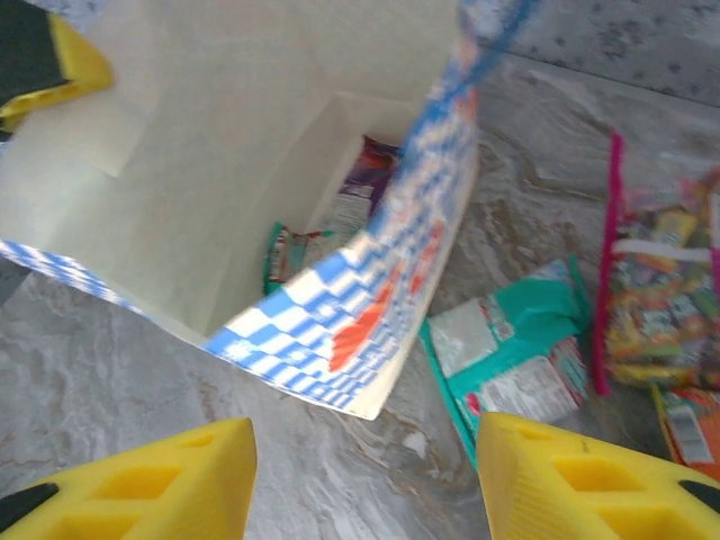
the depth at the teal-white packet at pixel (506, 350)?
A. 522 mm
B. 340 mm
B
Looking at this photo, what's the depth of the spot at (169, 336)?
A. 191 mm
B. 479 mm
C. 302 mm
B
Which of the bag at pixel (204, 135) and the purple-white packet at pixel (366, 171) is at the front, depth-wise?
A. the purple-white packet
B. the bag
B
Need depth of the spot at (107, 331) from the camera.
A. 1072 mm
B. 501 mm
B
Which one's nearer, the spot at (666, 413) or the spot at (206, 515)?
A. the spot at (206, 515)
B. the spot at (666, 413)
A
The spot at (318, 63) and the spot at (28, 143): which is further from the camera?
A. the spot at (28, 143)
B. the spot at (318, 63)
B
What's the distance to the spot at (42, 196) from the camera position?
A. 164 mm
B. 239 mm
B
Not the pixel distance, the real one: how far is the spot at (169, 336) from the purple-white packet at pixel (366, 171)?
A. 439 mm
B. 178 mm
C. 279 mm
C
